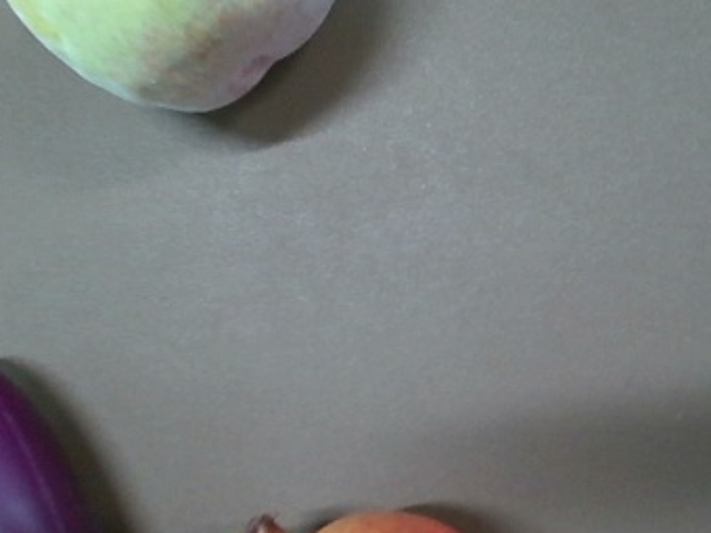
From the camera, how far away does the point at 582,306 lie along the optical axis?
21.3 cm

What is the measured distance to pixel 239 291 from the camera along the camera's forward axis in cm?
23.9

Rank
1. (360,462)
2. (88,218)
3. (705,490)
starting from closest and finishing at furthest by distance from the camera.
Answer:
1. (705,490)
2. (360,462)
3. (88,218)

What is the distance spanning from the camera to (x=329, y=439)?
229mm

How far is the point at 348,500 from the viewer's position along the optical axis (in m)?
0.227

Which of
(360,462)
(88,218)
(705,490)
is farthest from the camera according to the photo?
(88,218)

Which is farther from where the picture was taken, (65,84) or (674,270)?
(65,84)

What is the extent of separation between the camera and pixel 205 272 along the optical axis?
0.243 m

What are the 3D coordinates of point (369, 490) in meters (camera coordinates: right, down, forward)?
(0.004, 0.064, 0.225)

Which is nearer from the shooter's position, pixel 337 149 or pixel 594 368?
pixel 594 368

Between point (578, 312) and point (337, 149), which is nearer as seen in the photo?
point (578, 312)

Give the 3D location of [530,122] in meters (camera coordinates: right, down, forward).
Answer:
(0.047, -0.038, 0.221)

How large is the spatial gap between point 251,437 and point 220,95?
9.6 centimetres

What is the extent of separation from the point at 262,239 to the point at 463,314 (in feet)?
0.205

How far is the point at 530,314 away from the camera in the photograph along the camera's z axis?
217 mm

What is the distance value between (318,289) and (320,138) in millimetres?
43

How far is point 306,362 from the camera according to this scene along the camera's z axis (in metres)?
0.232

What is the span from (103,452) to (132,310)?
0.045m

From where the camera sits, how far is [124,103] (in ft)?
0.830

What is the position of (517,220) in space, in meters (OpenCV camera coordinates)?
(0.044, -0.012, 0.220)

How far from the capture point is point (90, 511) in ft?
0.781

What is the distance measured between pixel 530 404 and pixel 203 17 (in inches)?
4.92

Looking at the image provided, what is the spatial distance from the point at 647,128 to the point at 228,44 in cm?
10.8
